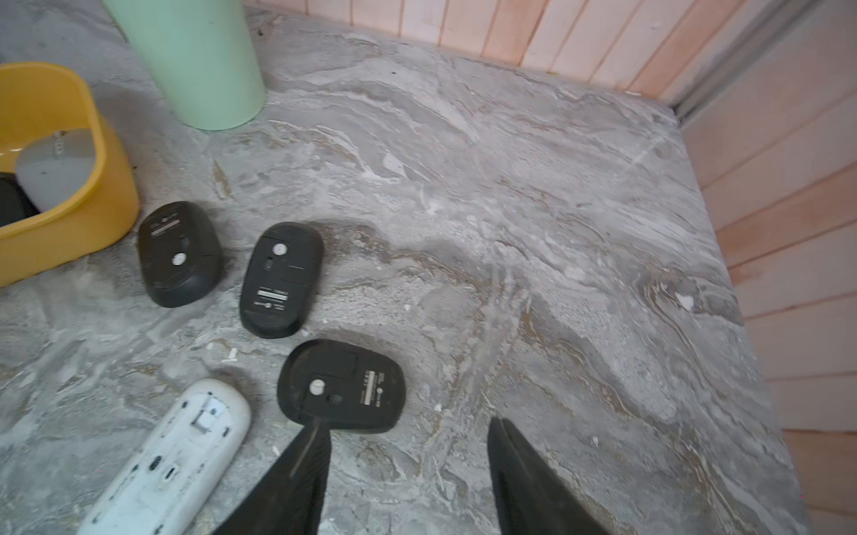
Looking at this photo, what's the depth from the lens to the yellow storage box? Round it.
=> 10in
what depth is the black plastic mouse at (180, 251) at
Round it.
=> 10in
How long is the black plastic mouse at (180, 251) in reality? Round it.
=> 4in
